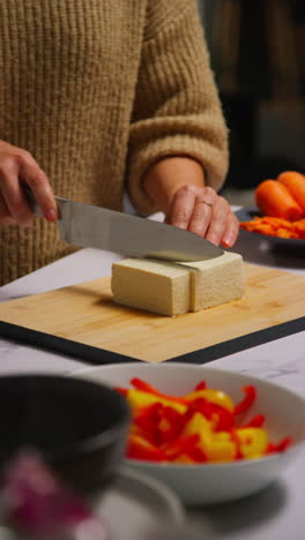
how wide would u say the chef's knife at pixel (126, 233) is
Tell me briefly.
4 cm, roughly.

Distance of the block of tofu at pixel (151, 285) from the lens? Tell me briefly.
Depth: 138 cm.

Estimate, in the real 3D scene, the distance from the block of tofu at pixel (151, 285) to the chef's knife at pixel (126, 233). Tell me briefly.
Close to 9 cm.

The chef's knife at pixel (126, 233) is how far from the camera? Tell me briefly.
I'd say 143 cm.

